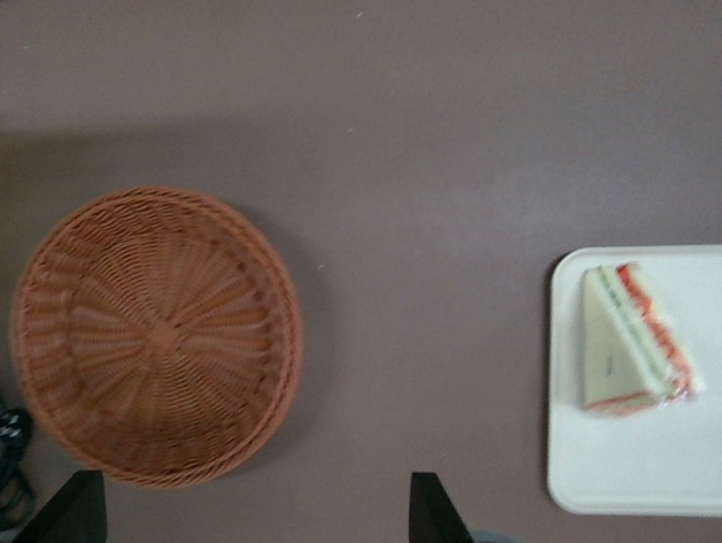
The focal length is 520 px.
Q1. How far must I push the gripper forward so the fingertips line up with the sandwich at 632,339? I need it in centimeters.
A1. around 30.1 cm

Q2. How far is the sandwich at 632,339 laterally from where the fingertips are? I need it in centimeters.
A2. 31.3 cm right

